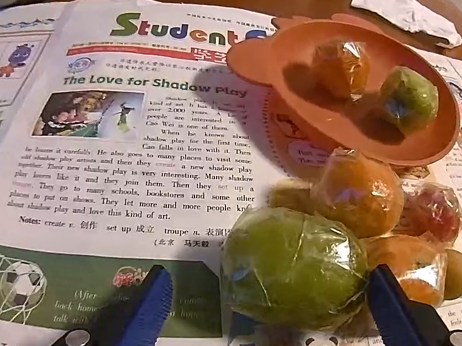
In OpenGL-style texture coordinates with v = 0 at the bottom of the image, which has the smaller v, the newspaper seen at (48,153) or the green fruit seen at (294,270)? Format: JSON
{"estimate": "the green fruit"}
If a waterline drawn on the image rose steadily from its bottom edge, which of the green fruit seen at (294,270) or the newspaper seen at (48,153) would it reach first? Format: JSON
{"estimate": "the green fruit"}
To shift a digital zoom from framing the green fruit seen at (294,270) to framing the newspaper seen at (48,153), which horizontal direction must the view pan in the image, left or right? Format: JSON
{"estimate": "left"}
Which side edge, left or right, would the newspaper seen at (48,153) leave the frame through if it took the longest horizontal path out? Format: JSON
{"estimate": "right"}
